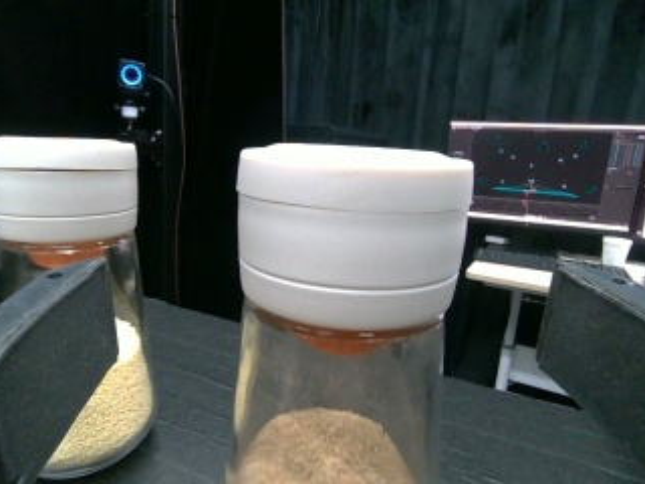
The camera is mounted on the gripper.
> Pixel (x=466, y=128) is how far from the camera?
1.57 metres
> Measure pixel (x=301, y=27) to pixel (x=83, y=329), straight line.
2.23 metres
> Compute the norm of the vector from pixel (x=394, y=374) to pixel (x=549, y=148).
1.58 metres
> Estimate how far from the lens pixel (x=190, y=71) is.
1.22 metres
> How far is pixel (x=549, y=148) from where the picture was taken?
1.48 metres
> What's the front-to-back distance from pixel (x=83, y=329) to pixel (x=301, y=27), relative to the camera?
1.98 metres
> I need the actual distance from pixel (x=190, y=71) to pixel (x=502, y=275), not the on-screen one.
1.05 metres
